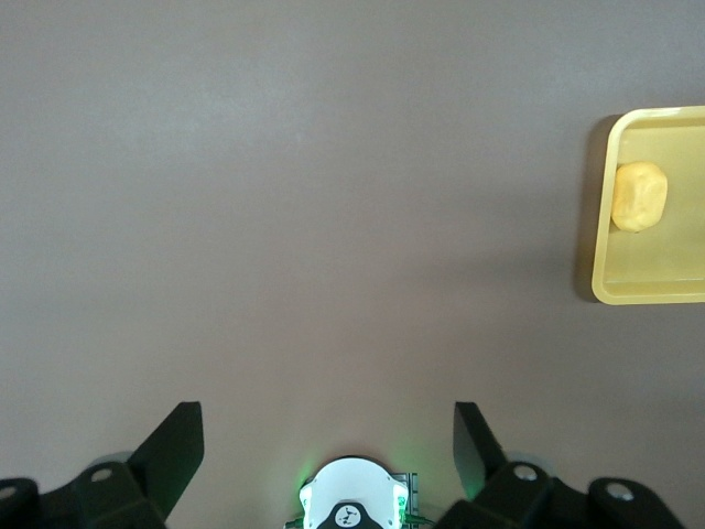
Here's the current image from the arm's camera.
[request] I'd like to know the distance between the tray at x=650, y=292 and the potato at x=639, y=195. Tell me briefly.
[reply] About 152 mm.
